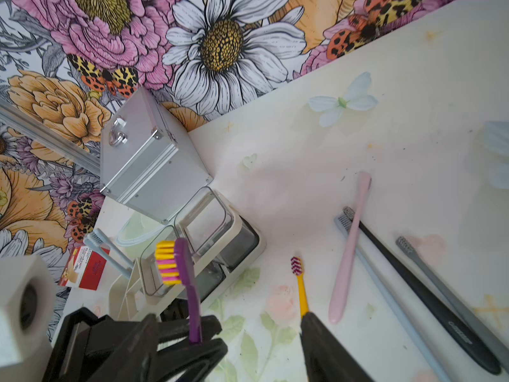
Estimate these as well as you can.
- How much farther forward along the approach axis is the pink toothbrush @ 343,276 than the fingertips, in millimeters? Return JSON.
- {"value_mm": 139}
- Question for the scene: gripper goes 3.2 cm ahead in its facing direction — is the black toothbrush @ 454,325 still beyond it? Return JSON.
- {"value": true}
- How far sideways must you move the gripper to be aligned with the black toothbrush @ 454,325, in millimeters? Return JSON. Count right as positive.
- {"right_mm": 211}
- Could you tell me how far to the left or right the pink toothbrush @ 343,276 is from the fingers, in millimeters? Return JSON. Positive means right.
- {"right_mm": 143}
